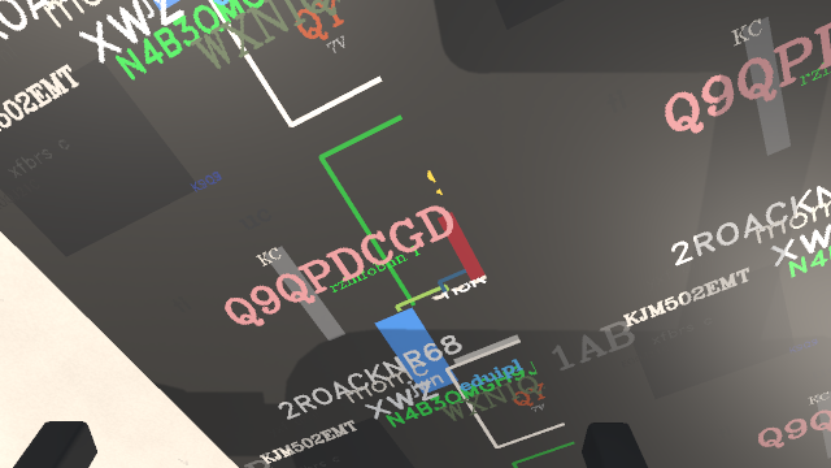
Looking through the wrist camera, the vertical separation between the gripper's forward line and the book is 4.0 centimeters up.
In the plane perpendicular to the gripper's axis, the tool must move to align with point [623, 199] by 5.1 centimeters to the right and 4.4 centimeters up.
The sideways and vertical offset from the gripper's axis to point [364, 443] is 0.3 centimeters to the right and 1.7 centimeters down.
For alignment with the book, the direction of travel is right.
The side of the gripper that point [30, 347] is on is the left.
